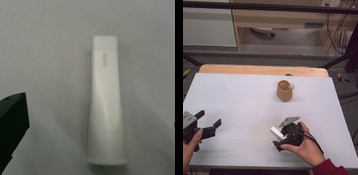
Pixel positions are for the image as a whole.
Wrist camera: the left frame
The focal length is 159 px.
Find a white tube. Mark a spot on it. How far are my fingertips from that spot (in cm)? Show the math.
Where the fingertips would meet: at (99, 96), depth ≈ 11.2 cm
White tube: at (105, 106), depth ≈ 10.4 cm
Forward = object depth − fingertip depth = 10.4 − 11.2 = -0.8 cm
Right of the fingertips ≈ 0.3 cm
Down from the fingertips ≈ 0.6 cm
Total distance = √(forward² + right² + down²) = √((-0.8)² + 0.3² + 0.6²) = 1.0 cm
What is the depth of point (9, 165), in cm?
11.2
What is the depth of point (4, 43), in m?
0.142
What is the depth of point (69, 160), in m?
0.112
